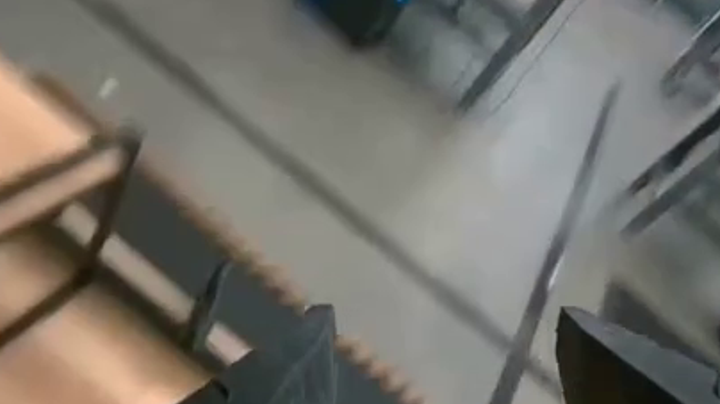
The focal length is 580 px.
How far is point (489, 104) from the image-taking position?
10.207ft

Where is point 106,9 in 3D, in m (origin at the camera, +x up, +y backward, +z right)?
(0.678, -2.130, -0.892)

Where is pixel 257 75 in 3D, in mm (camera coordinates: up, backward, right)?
(492, -2309, -393)

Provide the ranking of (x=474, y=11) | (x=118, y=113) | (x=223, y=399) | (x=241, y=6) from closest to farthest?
(x=223, y=399)
(x=118, y=113)
(x=241, y=6)
(x=474, y=11)

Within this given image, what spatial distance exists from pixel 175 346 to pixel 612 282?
2.454 m

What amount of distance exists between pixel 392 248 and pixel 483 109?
1.324 meters

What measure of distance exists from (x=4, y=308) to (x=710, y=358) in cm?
287.1

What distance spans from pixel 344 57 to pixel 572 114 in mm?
1668

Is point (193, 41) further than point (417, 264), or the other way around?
point (193, 41)

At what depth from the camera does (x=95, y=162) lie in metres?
0.358

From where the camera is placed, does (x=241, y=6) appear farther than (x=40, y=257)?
Yes

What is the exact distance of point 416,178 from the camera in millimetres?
2374

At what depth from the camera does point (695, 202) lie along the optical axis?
9.305 ft

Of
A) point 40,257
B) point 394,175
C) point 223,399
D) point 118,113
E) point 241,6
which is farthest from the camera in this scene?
point 241,6

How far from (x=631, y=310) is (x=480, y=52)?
148.4 cm

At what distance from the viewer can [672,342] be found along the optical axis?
2.449 meters

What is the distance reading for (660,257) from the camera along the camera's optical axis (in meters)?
2.922

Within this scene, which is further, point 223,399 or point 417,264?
point 417,264

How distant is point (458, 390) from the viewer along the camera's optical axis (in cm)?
177.2

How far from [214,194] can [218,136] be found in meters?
0.270

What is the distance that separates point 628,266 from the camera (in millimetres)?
2705

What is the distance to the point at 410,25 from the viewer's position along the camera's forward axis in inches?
119.22

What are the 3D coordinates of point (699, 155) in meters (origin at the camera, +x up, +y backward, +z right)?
(0.258, -3.056, 1.877)
